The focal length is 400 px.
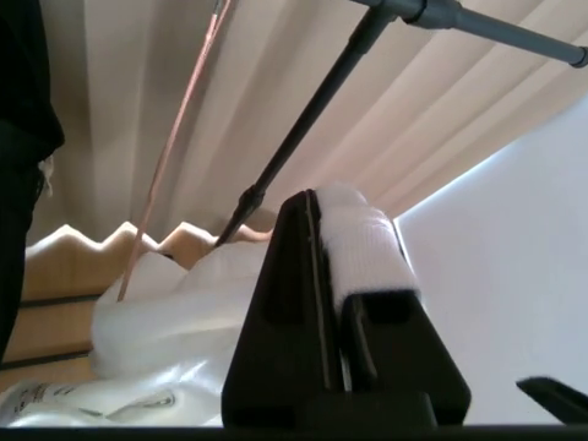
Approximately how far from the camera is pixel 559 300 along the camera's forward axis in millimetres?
1133

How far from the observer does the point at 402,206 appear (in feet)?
5.14

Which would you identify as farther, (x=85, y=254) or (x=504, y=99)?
(x=85, y=254)

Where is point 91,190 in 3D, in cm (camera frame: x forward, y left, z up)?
(103.9, 53.5, 8.0)

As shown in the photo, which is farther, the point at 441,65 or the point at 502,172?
the point at 502,172

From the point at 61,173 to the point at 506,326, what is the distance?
137.4 centimetres

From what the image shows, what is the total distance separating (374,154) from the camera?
1194 millimetres

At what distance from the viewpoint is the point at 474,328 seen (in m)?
1.39

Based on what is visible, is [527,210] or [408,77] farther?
[527,210]

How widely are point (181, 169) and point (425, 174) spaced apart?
80.4cm

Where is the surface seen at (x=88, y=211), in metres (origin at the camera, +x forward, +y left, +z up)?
(1.132, 0.589, 0.027)

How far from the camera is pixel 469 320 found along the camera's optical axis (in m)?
1.40

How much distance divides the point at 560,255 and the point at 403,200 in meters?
0.55

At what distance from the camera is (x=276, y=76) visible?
33.41 inches

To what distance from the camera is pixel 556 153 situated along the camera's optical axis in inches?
44.28

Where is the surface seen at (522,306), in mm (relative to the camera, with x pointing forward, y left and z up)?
(1232, -709, -268)

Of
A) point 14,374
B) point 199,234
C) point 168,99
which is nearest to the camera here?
point 168,99

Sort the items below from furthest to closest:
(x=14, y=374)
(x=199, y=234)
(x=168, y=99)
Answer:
(x=199, y=234) → (x=14, y=374) → (x=168, y=99)

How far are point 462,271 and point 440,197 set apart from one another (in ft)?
0.92

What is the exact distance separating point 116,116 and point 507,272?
120.9 cm

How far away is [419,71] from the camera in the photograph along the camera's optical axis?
0.90 metres

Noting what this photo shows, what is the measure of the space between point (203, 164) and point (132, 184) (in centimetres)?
21.1

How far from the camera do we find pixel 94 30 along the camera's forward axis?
0.65m
